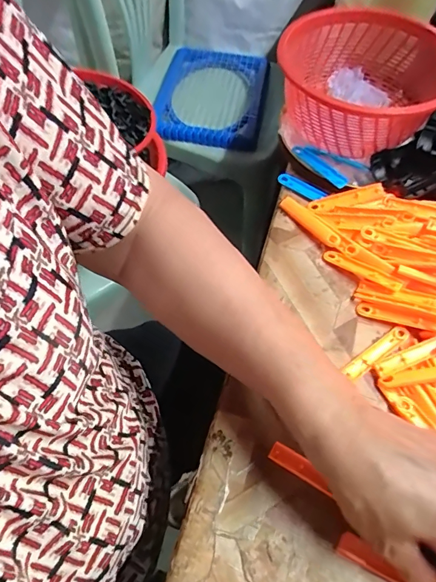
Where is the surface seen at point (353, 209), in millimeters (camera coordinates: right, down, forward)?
(136, -80, 423)

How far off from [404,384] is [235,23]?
3.390 feet

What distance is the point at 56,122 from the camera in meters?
0.225

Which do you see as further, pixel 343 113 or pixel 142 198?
pixel 343 113

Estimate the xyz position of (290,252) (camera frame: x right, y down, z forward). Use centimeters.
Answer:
(7.1, -3.6, 40.8)

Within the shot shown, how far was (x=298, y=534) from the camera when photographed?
267 mm

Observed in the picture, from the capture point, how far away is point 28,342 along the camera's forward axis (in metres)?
0.197

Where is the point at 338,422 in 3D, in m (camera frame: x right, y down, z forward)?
(0.071, 0.078, 0.231)

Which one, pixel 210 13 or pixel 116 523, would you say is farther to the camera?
pixel 210 13

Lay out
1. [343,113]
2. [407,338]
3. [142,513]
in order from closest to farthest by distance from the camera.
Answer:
[142,513] < [407,338] < [343,113]

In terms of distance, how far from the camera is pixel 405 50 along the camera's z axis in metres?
0.493

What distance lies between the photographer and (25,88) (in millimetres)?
207

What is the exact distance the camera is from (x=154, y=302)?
1.049ft

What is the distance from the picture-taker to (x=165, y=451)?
0.404 meters

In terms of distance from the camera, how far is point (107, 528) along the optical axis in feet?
0.851

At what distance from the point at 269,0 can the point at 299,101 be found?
2.467 feet

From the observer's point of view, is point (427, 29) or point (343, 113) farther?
point (427, 29)

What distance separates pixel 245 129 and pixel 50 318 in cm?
83.2

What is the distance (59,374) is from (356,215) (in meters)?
0.328

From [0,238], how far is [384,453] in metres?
0.234

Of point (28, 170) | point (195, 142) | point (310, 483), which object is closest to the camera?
point (28, 170)

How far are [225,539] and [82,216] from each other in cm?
23.8

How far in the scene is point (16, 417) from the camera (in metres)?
0.189
